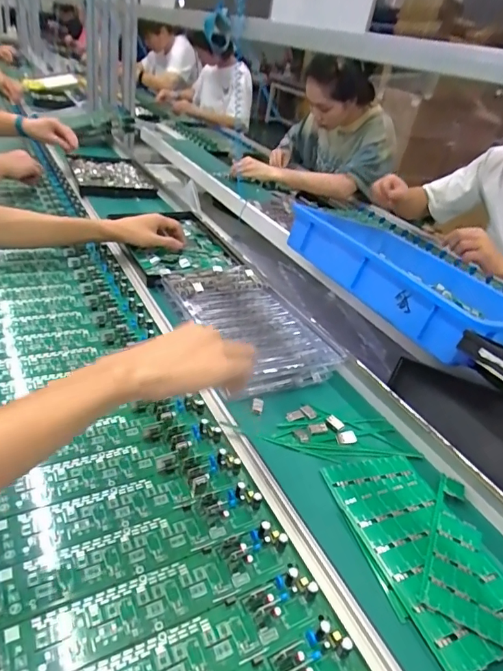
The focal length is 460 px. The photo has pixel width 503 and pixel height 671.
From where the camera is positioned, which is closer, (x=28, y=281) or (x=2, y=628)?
(x=2, y=628)

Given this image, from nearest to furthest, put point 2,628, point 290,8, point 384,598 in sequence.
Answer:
point 2,628 < point 384,598 < point 290,8

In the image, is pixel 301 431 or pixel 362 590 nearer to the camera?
pixel 362 590

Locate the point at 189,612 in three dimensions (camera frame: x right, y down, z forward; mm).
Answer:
(-50, 222, 368)

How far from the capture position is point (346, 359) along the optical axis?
621mm

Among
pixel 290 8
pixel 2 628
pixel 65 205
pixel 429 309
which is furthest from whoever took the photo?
pixel 65 205

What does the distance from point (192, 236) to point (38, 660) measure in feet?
2.573

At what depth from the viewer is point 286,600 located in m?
0.387

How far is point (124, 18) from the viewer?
1.329 meters

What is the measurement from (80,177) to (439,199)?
950 millimetres

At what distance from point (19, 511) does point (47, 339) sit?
10.85 inches

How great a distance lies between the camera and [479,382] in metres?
0.627

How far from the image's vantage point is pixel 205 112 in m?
2.207

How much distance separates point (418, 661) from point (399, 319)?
439 mm

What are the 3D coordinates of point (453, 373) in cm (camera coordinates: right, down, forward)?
(28.1, 5.3, 63.9)

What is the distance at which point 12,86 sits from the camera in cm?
210.3

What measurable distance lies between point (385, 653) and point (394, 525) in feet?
0.373

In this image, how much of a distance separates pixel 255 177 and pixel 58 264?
810mm

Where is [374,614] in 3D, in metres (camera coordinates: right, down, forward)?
(0.103, 0.234, 0.385)

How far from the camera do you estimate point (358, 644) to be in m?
0.364

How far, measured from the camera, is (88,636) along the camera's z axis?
0.340 m

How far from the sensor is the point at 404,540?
0.435m

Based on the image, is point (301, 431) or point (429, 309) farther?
point (429, 309)
